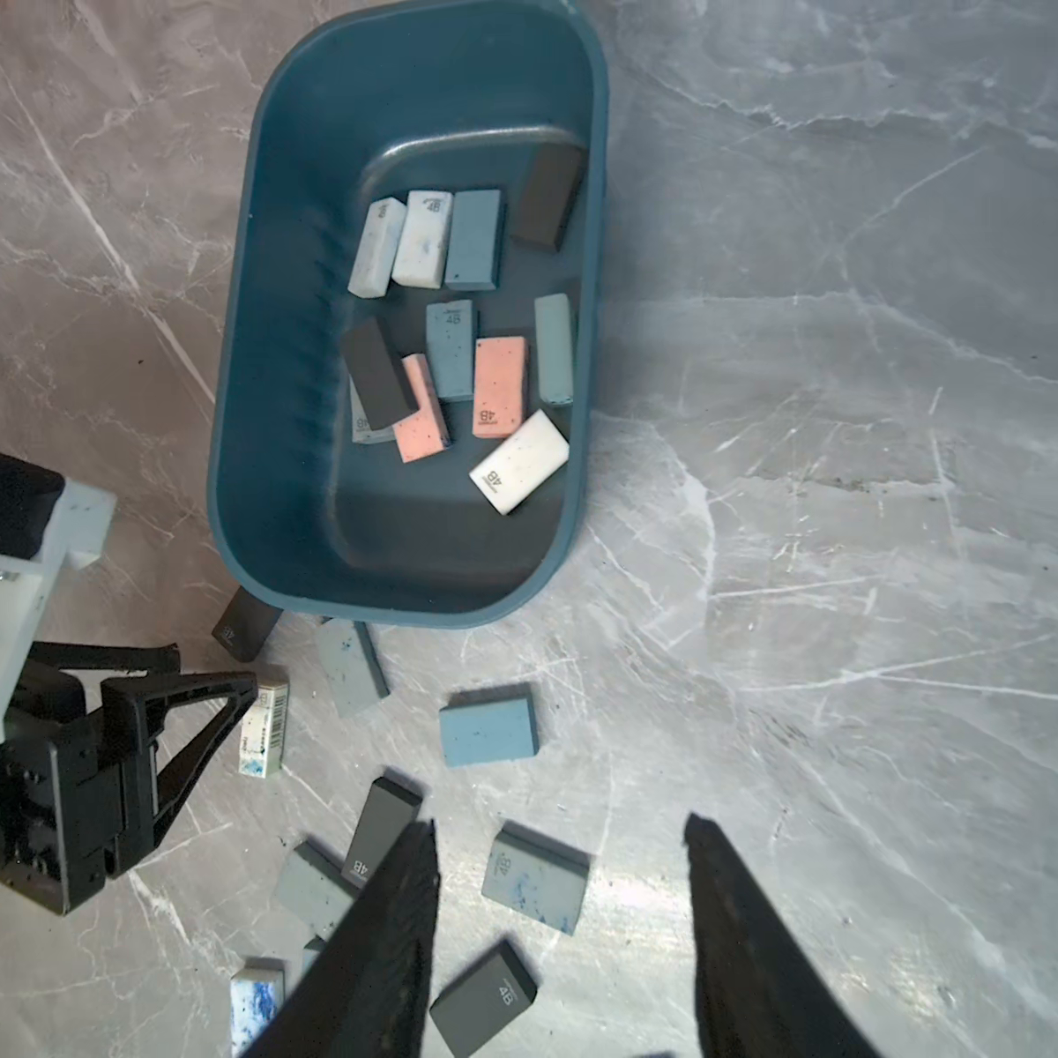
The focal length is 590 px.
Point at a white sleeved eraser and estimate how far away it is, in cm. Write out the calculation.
Position in the image: (524, 460)
Edge pixels: (486, 494), (558, 430)
Span in the image = √((558 - 486)² + (494 - 430)²) = 96 px
Physical span ≈ 4.4 cm
Distance from the camera = focal length × physical span / span in the image = 590 × 4.4 / 96 = 27.0 cm
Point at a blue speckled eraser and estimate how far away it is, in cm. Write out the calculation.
Position in the image: (536, 879)
Edge pixels: (488, 860), (582, 901)
Span in the image = √((582 - 488)² + (901 - 860)²) = 103 px
Physical span ≈ 4.4 cm
Distance from the camera = focal length × physical span / span in the image = 590 × 4.4 / 103 = 25.2 cm
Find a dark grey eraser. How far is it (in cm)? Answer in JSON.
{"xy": [483, 1001], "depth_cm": 26.3}
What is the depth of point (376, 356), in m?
0.28
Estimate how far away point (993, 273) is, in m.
0.25
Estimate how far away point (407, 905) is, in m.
0.08
